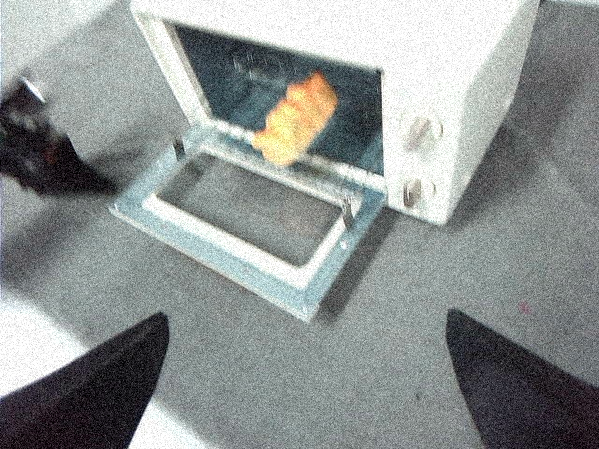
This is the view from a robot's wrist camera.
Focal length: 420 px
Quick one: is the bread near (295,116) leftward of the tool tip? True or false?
true
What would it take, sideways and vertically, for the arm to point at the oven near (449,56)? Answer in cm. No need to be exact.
11 to the right, then 7 up
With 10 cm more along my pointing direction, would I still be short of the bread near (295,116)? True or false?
true
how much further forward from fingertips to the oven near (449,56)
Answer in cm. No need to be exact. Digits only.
23
